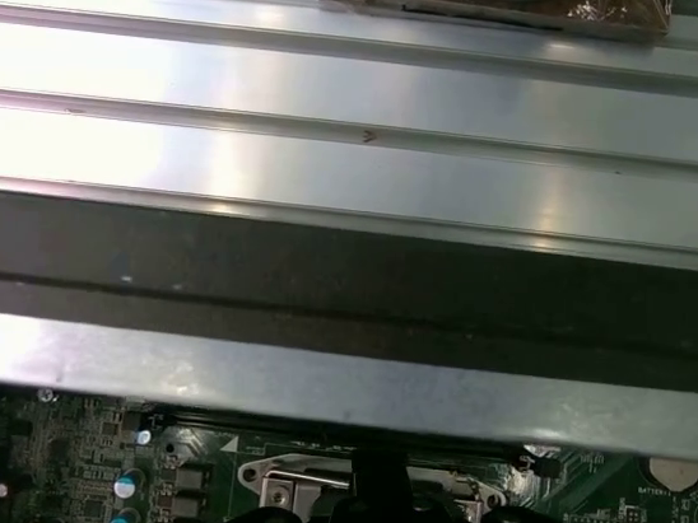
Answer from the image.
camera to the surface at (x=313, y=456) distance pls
0.190 metres
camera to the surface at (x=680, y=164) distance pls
0.232 metres
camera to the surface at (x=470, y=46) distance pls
0.235 metres
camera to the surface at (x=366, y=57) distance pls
0.238 metres
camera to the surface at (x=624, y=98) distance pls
0.234 metres
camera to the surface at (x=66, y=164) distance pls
0.227 metres
